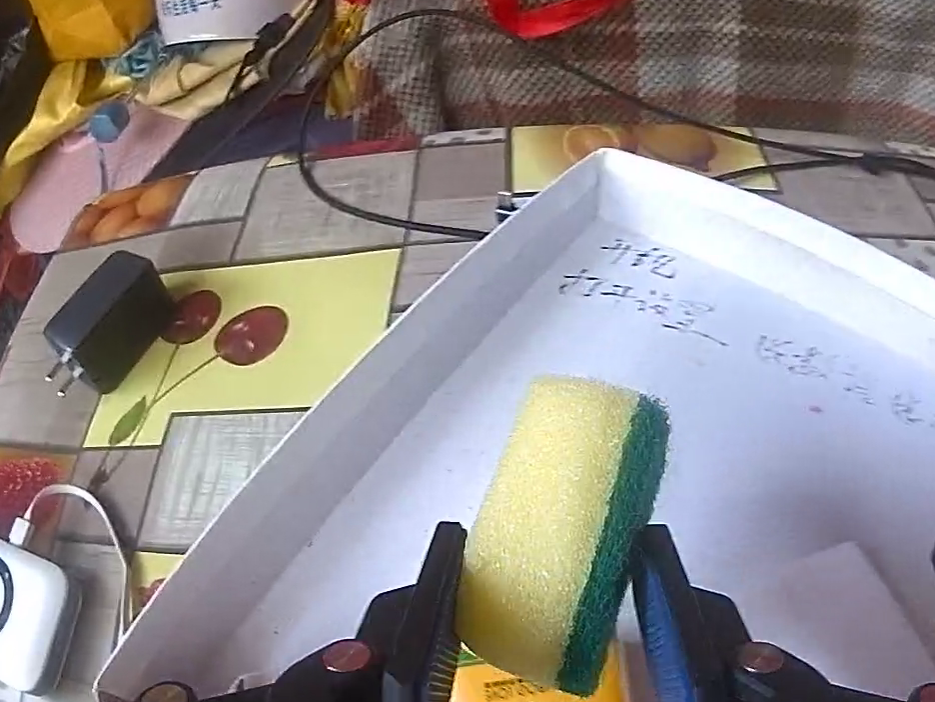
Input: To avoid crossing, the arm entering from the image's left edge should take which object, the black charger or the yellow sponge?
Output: the black charger
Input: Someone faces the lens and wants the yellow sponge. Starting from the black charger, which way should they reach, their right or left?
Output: left
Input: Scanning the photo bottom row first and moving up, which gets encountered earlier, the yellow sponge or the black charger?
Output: the yellow sponge
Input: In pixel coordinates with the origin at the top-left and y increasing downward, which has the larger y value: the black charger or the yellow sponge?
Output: the yellow sponge
